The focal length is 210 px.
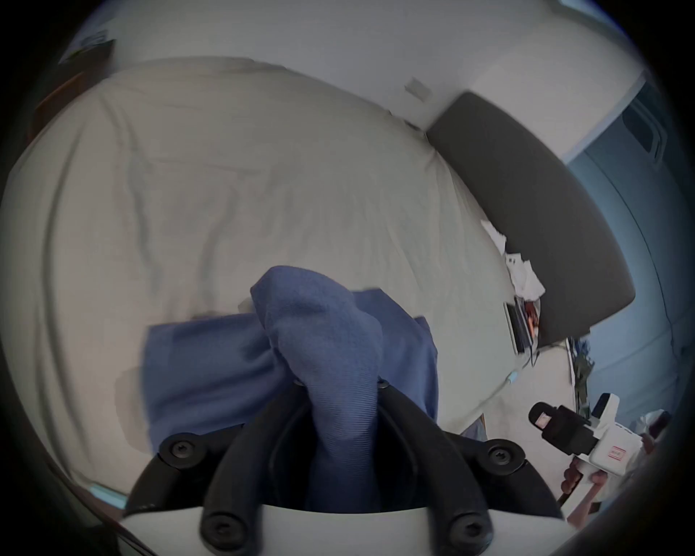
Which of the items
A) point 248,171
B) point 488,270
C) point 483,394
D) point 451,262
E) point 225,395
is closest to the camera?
point 225,395

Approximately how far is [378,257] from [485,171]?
992 mm

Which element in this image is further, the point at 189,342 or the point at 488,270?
the point at 488,270

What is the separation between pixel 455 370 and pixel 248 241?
326mm

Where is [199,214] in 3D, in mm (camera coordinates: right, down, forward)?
(-161, -71, 179)

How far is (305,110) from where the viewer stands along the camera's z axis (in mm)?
448

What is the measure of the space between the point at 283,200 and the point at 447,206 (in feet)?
1.70

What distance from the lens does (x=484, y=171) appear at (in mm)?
816

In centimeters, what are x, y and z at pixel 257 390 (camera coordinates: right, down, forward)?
(-6.8, 8.3, 12.9)

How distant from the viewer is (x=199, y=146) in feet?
0.71

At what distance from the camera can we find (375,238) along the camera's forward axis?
0.30 metres

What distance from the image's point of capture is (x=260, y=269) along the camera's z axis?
19.0cm

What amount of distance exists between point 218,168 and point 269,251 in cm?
15.3

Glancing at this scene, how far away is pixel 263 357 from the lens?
0.14m

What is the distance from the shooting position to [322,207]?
0.903 feet

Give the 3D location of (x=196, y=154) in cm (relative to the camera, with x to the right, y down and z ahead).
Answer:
(-21.9, -18.1, 20.8)

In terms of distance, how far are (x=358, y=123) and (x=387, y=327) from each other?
0.69 metres

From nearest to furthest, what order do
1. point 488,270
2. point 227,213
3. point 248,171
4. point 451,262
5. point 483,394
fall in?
point 227,213 < point 248,171 < point 483,394 < point 451,262 < point 488,270

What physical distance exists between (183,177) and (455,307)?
45.9 centimetres

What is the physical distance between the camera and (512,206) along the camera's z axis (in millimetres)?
702

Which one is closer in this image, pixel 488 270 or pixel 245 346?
pixel 245 346

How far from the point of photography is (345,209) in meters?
0.30

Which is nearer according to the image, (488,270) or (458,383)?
(458,383)
